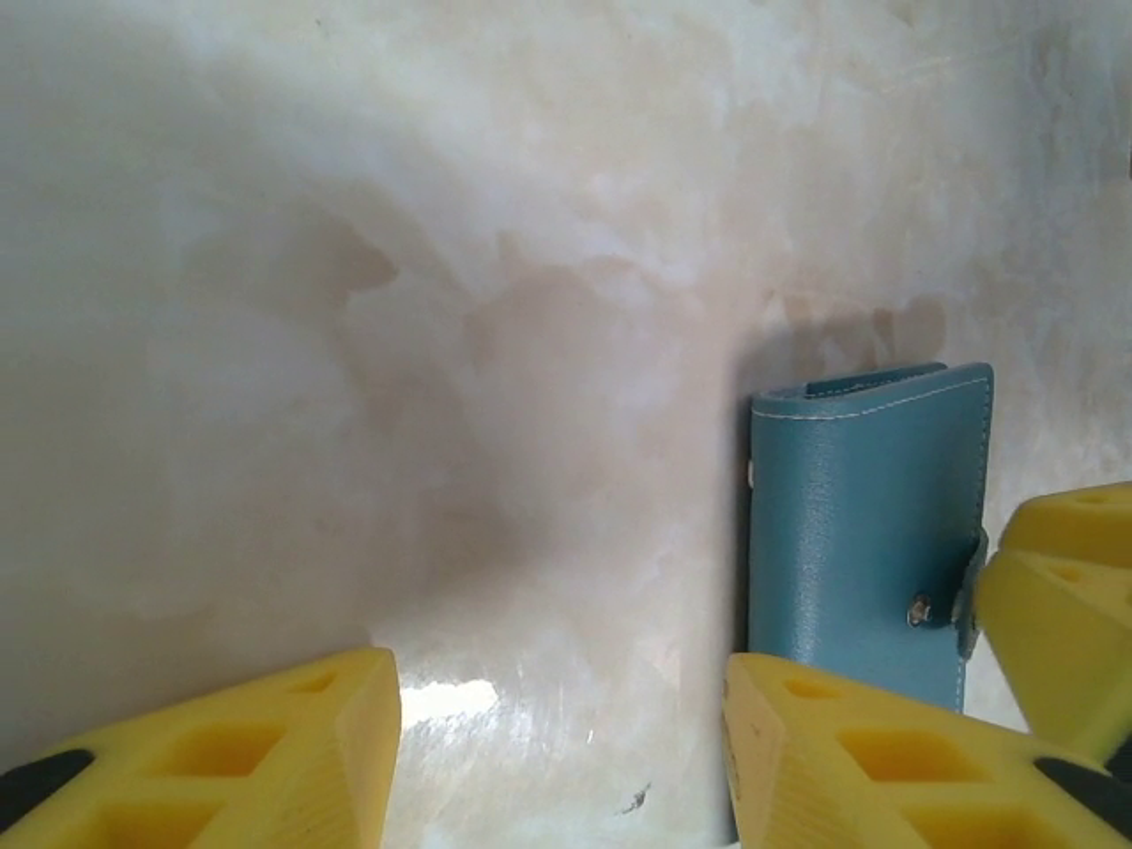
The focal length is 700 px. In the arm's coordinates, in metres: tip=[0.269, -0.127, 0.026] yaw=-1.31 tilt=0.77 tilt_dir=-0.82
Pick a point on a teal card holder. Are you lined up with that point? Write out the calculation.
Teal card holder: pixel (867, 460)
Where the gripper would land, going straight down: (493, 646)
Gap right in the picture ≈ 0.070 m
Gap up in the picture ≈ 0.025 m
Picture right, in the arm's axes = (cos(yaw), sin(yaw)) = (cos(-1.31), sin(-1.31)) = (0.258, -0.966)
Picture up, in the arm's axes = (-sin(yaw), cos(yaw)) = (0.966, 0.258)
Move = gap right × picture right + gap up × picture up = 0.070 × (0.258, -0.966) + 0.025 × (0.966, 0.258) = (0.042, -0.061) m
Goal = tip + move = (0.269, -0.127) + (0.042, -0.061) = (0.311, -0.188) m
Length of the move = √(0.042² + (-0.061)²) = 0.074 m
Lined up (within 0.02 m)? 0.074 ≥ 0.02, so no
